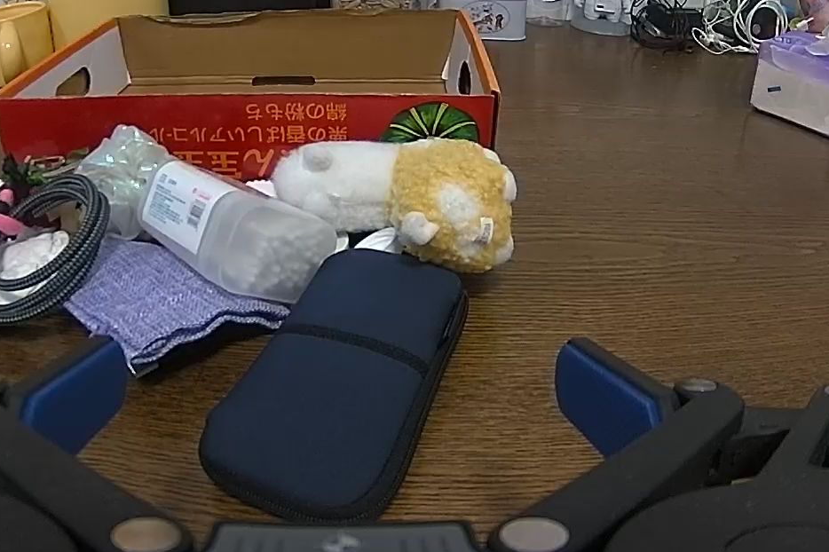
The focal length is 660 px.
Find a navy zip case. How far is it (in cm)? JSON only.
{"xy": [314, 437], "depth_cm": 21.2}
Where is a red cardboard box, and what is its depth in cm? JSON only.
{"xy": [250, 60], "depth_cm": 59.7}
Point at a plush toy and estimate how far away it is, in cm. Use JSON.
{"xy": [447, 192], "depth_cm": 28.1}
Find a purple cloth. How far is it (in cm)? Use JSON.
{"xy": [142, 296], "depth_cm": 27.8}
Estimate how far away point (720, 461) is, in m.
0.076
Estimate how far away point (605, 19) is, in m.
0.786
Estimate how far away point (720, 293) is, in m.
0.308
